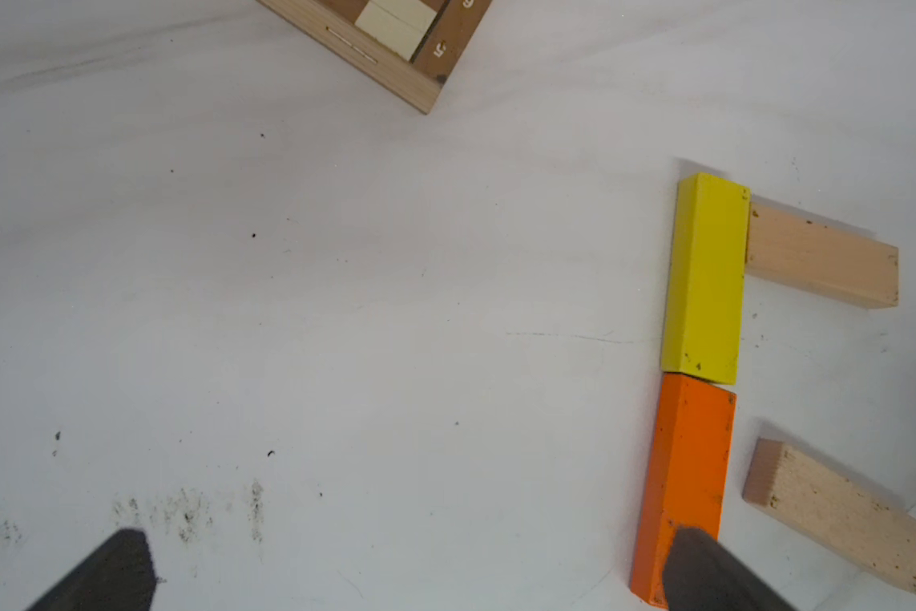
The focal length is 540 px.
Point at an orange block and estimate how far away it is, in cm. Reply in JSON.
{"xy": [693, 427], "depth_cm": 23.3}
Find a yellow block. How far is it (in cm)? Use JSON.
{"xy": [704, 311], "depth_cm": 24.3}
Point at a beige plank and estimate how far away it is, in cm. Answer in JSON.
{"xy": [795, 487], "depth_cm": 23.9}
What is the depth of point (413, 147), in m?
0.243
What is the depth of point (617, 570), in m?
0.231
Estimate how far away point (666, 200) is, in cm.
26.6
